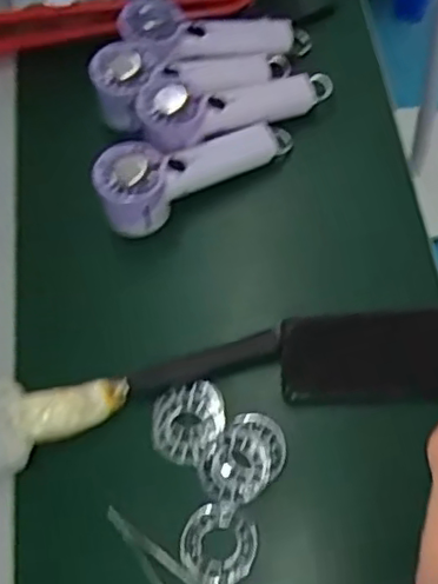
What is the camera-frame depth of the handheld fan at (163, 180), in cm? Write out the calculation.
Opposite edges: (111, 228), (280, 128)
Actual span across the view ≈ 19.4 cm
Span in pixels = √((280 − 111)² + (228 − 128)²) = 196 px
Focal length ≈ 700 px
Distance from the camera = focal length × actual span ÷ span in pixels = 700 × 19.4 ÷ 196 = 69.3 cm
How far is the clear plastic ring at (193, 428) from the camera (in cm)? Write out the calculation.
Opposite edges: (194, 382), (194, 466)
Actual span across the view ≈ 7.1 cm
Span in pixels = 466 − 382 = 84 px
Distance from the camera = focal length × actual span ÷ span in pixels = 700 × 7.1 ÷ 84 = 59.2 cm
